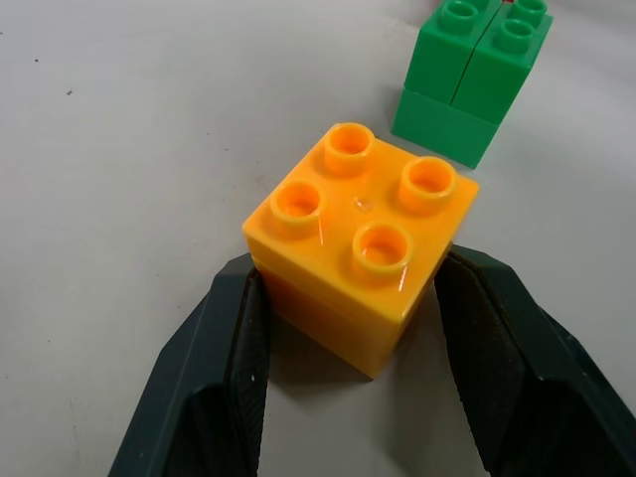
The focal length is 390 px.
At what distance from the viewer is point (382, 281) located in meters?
0.067

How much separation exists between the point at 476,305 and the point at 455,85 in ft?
0.210

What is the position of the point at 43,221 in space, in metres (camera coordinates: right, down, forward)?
(-0.075, -0.005, 0.105)

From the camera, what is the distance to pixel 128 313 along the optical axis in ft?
0.303

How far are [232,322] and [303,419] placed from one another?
0.092ft

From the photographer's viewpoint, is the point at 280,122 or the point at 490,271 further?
the point at 280,122

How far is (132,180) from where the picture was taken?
11.5cm

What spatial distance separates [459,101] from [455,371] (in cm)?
7.4

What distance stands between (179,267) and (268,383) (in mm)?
37

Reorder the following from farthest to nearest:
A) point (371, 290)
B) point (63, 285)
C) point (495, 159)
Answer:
point (495, 159) → point (63, 285) → point (371, 290)

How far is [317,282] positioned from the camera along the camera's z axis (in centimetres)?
7.2

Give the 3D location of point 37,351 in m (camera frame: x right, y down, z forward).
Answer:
(-0.063, 0.025, 0.087)

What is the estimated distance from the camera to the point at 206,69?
0.146 m

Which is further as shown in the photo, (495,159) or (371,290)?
(495,159)

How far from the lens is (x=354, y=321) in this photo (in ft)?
0.242

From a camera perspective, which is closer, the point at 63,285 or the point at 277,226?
the point at 277,226

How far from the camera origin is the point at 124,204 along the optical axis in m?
0.110

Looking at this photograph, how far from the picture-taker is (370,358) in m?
0.083

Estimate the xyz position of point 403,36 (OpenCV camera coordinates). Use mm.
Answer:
(38, -88, 169)

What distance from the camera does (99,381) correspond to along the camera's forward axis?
0.275 ft

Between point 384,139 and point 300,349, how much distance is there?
0.077 m

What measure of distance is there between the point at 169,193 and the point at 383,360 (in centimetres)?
7.5

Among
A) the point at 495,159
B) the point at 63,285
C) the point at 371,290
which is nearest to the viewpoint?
the point at 371,290
